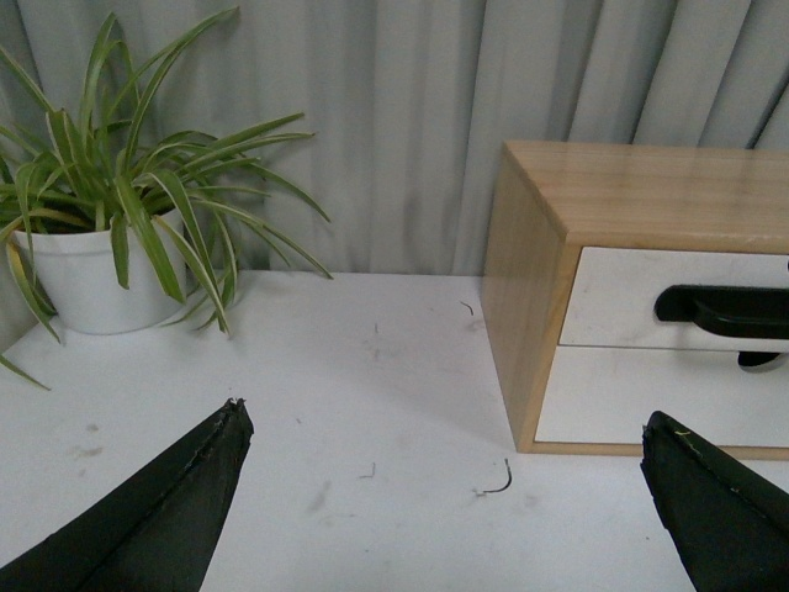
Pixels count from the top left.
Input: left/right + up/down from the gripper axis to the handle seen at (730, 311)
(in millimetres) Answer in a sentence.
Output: The in-plane displacement from the gripper axis to the handle seen at (730, 311) amounts to 218 millimetres right and 100 millimetres down.
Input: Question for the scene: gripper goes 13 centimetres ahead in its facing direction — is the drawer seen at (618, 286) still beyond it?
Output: yes
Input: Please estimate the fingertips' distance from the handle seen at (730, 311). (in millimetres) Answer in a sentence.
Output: The gap between the jaw tips and the handle seen at (730, 311) is about 315 millimetres.
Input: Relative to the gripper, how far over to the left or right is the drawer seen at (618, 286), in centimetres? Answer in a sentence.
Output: The lateral move that lines the hand up with the drawer seen at (618, 286) is 14.6 centimetres right.
